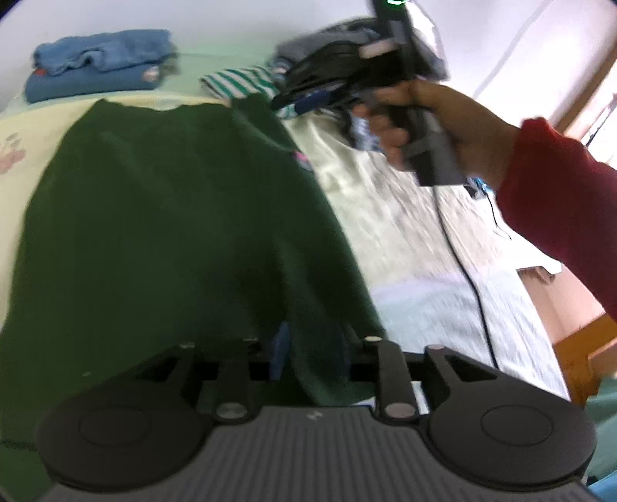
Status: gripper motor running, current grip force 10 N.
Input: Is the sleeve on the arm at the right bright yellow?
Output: No, it's red.
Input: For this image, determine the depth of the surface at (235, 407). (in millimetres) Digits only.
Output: 61
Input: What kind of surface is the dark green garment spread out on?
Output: It is lying on what looks like a bed with a light-colored cover.
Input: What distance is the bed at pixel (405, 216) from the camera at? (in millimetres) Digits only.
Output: 332
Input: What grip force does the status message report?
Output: 10 N
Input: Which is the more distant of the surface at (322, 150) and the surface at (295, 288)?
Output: surface at (322, 150)
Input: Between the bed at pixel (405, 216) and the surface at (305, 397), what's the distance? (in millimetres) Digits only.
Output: 245
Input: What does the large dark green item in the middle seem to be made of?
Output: Fabric
